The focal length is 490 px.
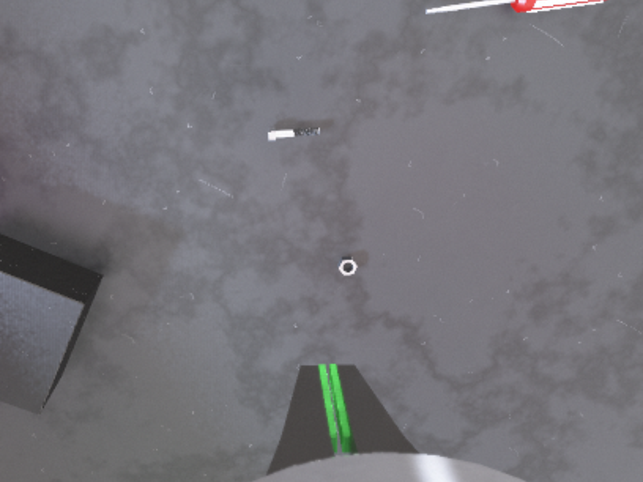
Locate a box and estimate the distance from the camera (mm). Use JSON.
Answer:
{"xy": [7, 320], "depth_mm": 335}

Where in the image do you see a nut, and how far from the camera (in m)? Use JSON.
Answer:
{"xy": [347, 260], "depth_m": 0.396}

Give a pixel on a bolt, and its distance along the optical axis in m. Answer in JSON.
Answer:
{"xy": [290, 133], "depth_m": 0.350}

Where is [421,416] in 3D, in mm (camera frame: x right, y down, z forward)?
(87, 156, 472)

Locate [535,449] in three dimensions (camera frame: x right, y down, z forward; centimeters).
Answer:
(19.4, 19.1, 50.2)

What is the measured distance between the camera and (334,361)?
43.9cm

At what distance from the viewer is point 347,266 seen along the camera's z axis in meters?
0.405

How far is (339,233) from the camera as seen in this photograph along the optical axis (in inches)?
15.49

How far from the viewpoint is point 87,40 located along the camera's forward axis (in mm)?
313

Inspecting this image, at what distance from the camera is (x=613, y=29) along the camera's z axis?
36.0 cm

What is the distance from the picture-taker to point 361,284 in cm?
41.3

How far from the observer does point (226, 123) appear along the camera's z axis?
34.8 centimetres

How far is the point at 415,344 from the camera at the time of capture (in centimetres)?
44.2
